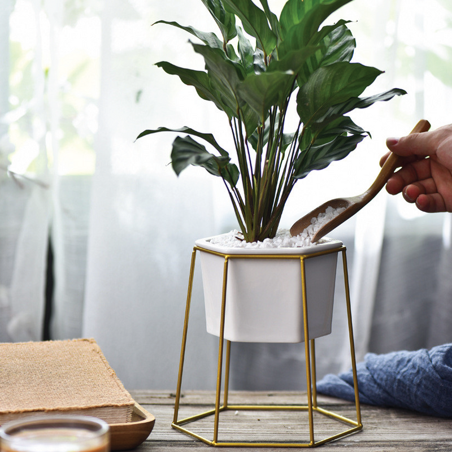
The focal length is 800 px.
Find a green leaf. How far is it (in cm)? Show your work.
Pixel: (359, 103)
Edge pixels: (317, 120), (404, 90)
Size in pixels = √((404 - 317)² + (120 - 90)²) = 92 px
Physical size ≈ 8.9 cm
Distance = focal length × physical size / size in pixels = 800 × 8.9 / 92 = 77.4 cm
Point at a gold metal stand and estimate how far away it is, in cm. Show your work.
Pixel: (308, 363)
Edge pixels: (257, 446), (279, 256)
Size in pixels = √((279 - 257)² + (446 - 256)²) = 191 px
Physical size ≈ 19.6 cm
Distance = focal length × physical size / size in pixels = 800 × 19.6 / 191 = 82.1 cm
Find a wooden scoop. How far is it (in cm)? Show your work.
Pixel: (353, 200)
Edge pixels: (292, 234), (429, 127)
Size in pixels = √((429 - 292)² + (234 - 127)²) = 174 px
Physical size ≈ 18.0 cm
Distance = focal length × physical size / size in pixels = 800 × 18.0 / 174 = 82.8 cm
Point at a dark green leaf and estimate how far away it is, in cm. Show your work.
Pixel: (190, 131)
Edge pixels: (142, 131), (226, 151)
Size in pixels = √((226 - 142)² + (151 - 131)²) = 86 px
Physical size ≈ 8.5 cm
Distance = focal length × physical size / size in pixels = 800 × 8.5 / 86 = 79.1 cm
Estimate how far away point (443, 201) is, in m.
0.954
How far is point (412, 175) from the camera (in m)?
0.965
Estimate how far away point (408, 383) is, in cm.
86.4
